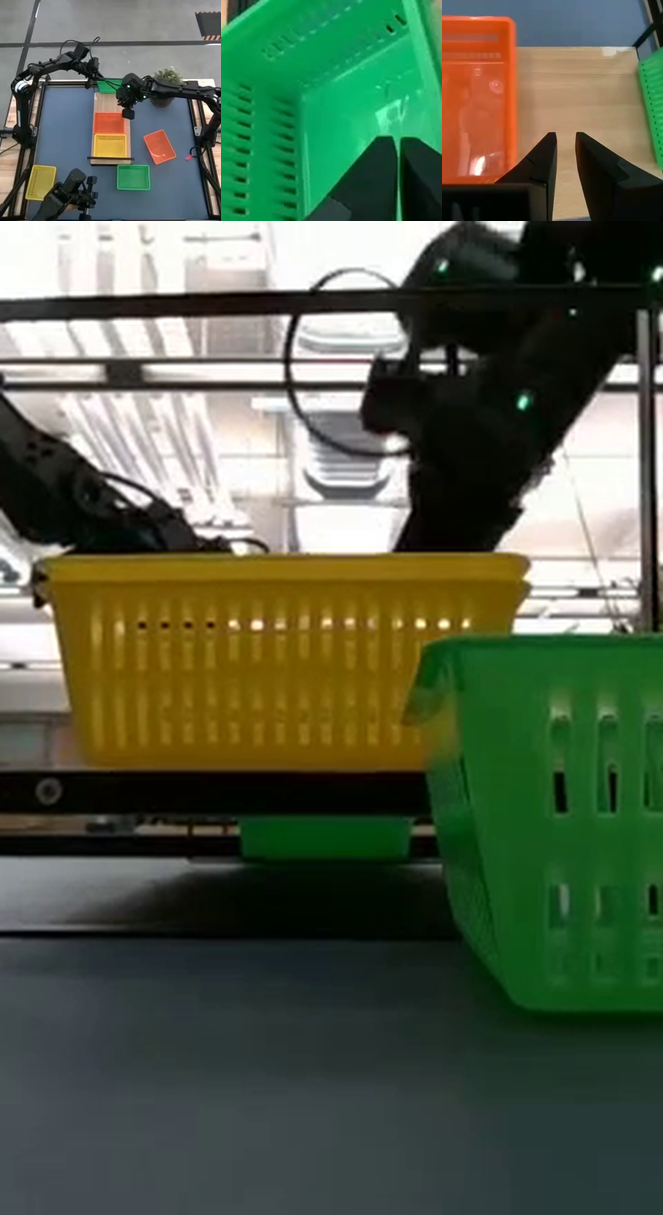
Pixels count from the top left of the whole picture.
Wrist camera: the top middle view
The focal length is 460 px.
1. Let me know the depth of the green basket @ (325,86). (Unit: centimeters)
roughly 21.6 centimeters
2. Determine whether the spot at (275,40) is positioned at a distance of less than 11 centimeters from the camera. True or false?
false
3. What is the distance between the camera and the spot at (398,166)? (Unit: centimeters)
roughly 9.3 centimeters
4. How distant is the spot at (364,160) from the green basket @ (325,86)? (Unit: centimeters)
roughly 12.9 centimeters
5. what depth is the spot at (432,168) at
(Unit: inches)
roughly 3.3 inches
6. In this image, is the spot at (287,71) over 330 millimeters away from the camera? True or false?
false
